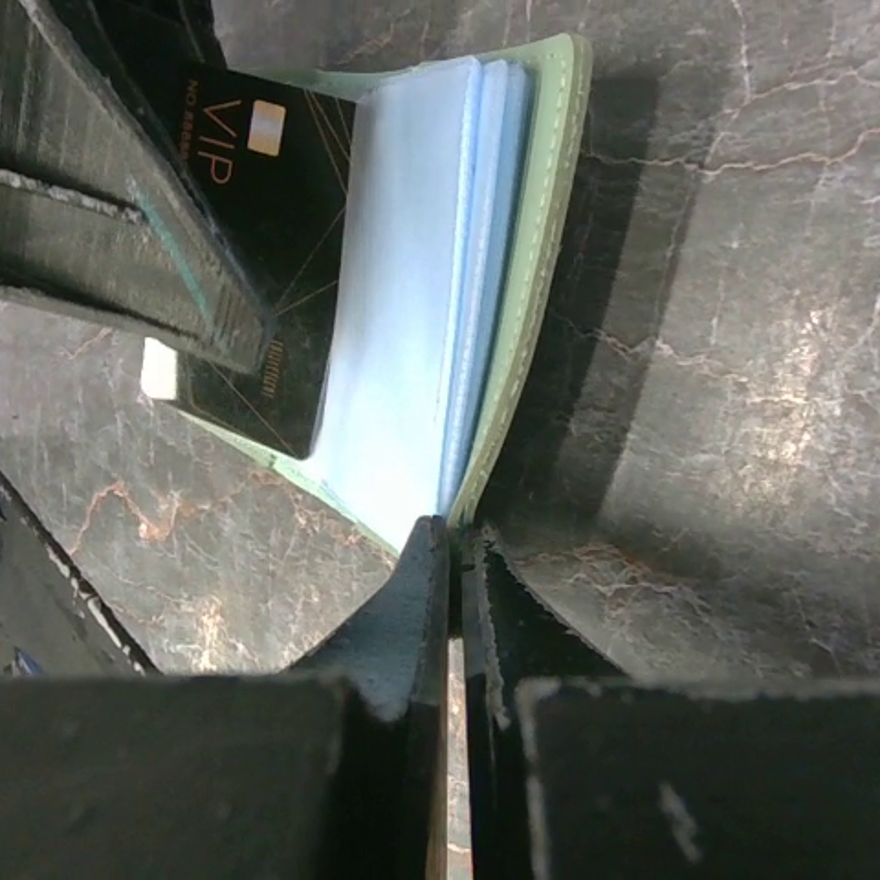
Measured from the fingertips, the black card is 4 inches away.
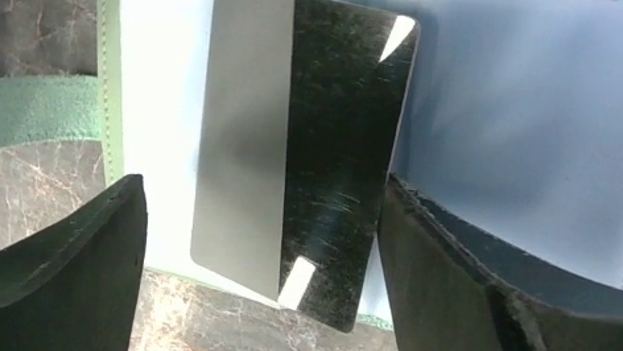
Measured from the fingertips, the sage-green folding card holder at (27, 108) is 3 inches away.
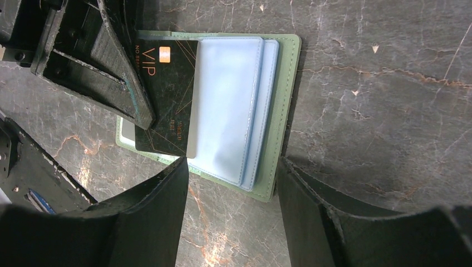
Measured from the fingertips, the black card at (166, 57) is 4 inches away.
